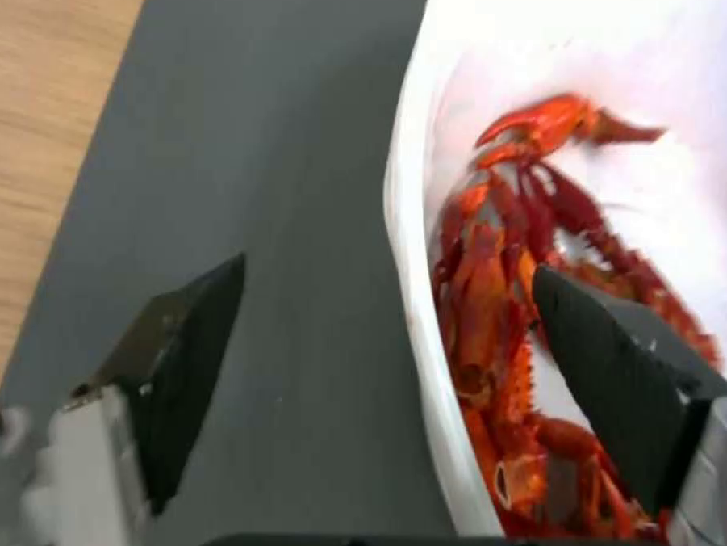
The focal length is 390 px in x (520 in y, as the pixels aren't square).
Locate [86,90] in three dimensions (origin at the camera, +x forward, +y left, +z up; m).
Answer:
(0.185, 0.133, 0.066)

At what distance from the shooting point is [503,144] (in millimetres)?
168

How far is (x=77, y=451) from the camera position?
0.219 ft

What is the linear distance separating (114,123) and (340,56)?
0.114 metres

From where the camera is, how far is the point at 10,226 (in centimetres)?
16.2

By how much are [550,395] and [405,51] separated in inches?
5.98

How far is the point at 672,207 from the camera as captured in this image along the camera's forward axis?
186 mm

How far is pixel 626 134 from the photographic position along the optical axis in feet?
0.599

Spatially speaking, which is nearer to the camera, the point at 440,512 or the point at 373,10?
the point at 440,512

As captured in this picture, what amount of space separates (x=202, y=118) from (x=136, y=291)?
0.070 meters

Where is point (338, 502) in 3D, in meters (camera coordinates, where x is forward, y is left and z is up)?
(0.149, 0.010, -0.066)

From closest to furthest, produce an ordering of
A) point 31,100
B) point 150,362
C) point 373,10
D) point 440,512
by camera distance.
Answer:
point 150,362 → point 440,512 → point 31,100 → point 373,10

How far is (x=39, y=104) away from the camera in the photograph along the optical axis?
0.590 ft

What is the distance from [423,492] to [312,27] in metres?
0.184

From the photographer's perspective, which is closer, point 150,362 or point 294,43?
point 150,362

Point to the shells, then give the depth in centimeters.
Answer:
[496, 311], 13.6 centimeters

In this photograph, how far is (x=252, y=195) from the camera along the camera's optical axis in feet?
0.592

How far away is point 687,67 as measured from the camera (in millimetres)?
168
